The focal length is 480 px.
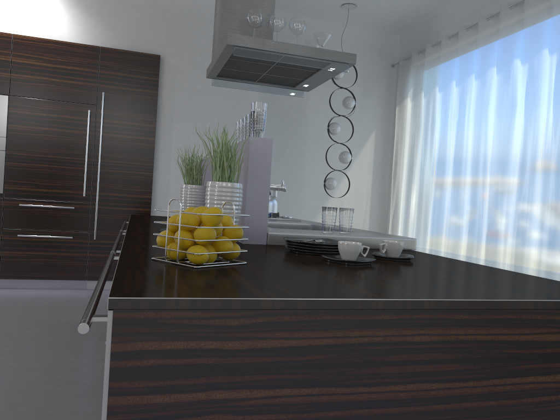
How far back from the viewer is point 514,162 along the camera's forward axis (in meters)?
4.58

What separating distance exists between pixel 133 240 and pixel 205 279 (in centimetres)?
88

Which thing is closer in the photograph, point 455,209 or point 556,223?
point 556,223

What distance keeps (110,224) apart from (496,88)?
13.5ft

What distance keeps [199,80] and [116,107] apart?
0.93 meters

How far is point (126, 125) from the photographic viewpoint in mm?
5040

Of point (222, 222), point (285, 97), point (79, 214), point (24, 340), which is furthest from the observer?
point (285, 97)

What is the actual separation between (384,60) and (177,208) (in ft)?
12.1

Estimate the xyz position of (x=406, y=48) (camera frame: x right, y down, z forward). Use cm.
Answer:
(175, -223, 671)

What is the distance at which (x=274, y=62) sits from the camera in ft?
11.5

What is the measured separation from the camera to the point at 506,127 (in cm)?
470

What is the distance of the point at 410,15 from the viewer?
615 centimetres

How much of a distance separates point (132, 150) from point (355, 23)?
11.5ft

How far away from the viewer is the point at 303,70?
3659 millimetres

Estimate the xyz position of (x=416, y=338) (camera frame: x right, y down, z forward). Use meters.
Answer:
(0.29, 0.27, 1.02)

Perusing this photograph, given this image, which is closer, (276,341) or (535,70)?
(276,341)

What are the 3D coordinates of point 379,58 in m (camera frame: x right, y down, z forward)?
(1.40, -2.14, 6.84)

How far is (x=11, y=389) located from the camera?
96.7 inches

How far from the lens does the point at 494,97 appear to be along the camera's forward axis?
15.8ft

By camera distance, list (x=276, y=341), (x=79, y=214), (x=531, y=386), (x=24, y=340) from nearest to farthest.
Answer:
(x=276, y=341) < (x=531, y=386) < (x=24, y=340) < (x=79, y=214)

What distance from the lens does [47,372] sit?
8.90 ft

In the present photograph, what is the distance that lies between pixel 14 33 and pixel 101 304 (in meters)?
2.80
